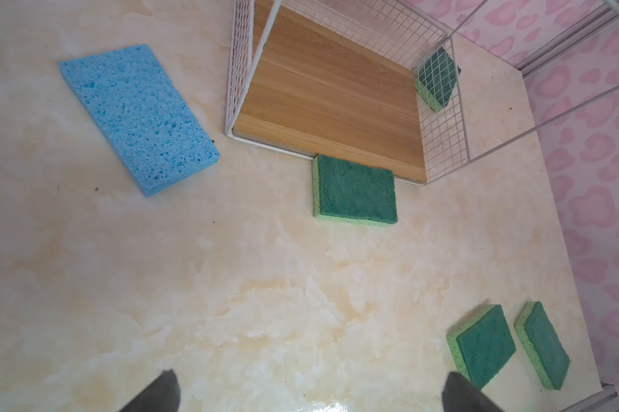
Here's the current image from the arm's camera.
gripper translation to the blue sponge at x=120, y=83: left by 16.8 centimeters, up by 8.6 centimeters and forward by 21.1 centimeters
